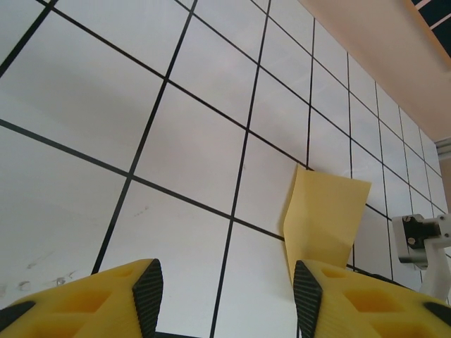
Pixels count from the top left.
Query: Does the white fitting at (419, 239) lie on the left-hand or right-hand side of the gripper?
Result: right
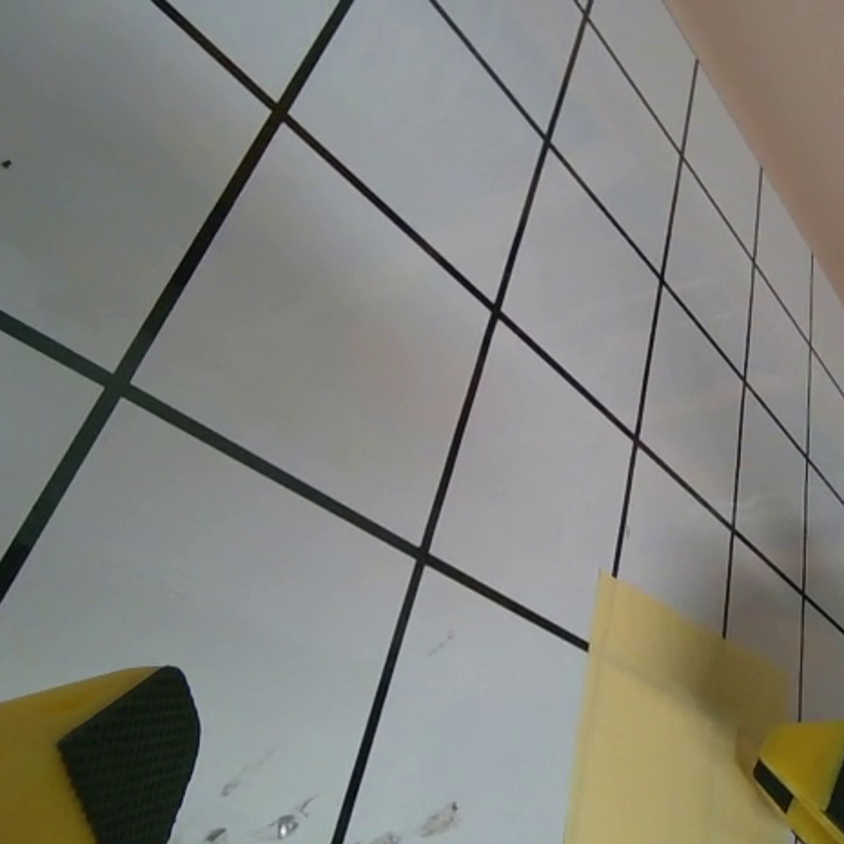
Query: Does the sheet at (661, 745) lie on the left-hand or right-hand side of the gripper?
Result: right
